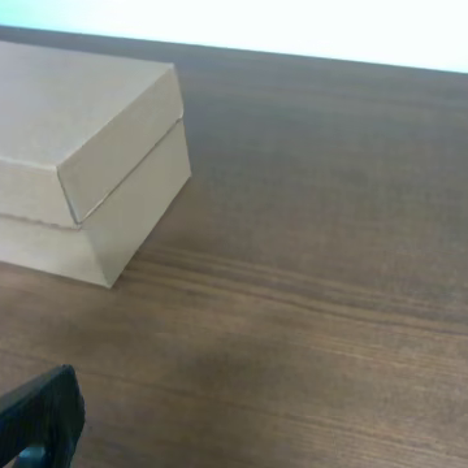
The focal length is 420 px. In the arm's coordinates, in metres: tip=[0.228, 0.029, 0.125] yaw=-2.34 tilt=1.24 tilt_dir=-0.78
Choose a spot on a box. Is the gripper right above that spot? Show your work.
Box: at (31, 157)
Where the gripper would land: below the picture
Error right in the picture ≈ -0.132 m
Error up in the picture ≈ 0.139 m
Picture right, in the arm's axes = (cos(yaw), sin(yaw)) = (cos(-2.34), sin(-2.34)) = (-0.696, -0.718)
Picture up, in the arm's axes = (-sin(yaw), cos(yaw)) = (0.718, -0.696)
Move = error right * picture right + error up * picture up = -0.132 * (-0.696, -0.718) + 0.139 * (0.718, -0.696) = (0.192, -0.002) m
Target = tip + move = (0.228, 0.029) + (0.192, -0.002) = (0.420, 0.027) m
Distance to move = sqrt(0.192^2 + (-0.002)^2) = 0.192 m
Lined up (within 0.02 m)? 0.192 >= 0.02, so no
